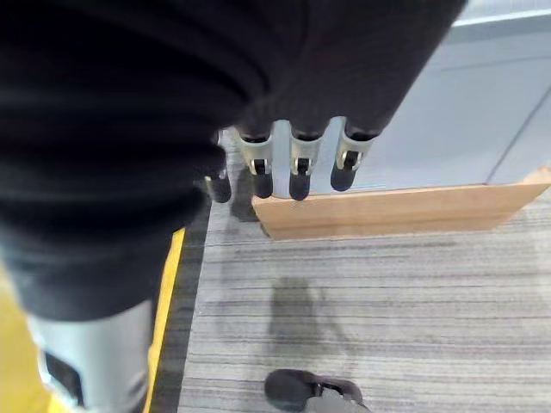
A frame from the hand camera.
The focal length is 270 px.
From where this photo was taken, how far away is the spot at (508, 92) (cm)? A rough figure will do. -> Approximately 27 centimeters.
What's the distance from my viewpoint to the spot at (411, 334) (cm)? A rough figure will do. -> Roughly 54 centimeters.
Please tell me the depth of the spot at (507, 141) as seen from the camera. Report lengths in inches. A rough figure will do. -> Close to 13 inches.
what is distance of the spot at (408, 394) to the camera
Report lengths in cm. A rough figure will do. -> It's 50 centimeters away.
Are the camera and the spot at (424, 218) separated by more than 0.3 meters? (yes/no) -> Yes
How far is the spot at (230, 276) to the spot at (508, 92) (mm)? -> I get 559 millimeters.
